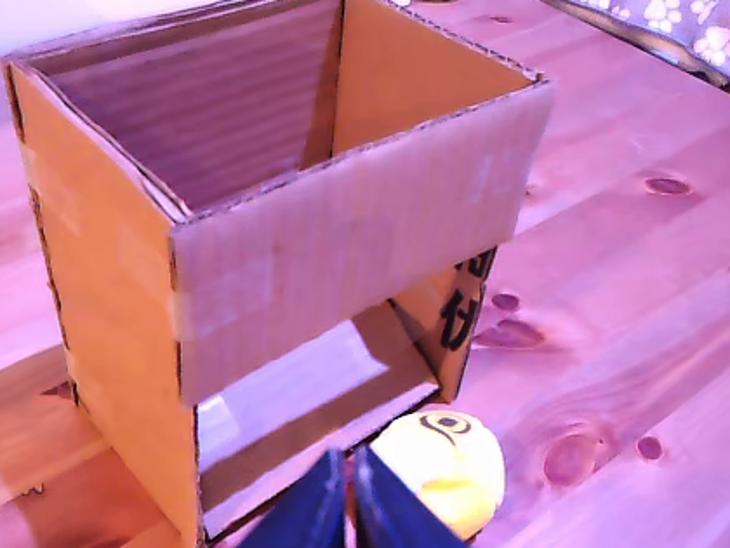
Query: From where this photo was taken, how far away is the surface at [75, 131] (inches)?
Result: It's 8.9 inches away.
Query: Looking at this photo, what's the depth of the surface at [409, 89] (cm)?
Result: 31.3 centimetres, roughly.
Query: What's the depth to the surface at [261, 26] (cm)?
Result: Somewhere near 30.5 centimetres.
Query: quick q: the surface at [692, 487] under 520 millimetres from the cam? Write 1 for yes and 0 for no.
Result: 1
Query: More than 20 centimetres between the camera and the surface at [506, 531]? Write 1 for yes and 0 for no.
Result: 1
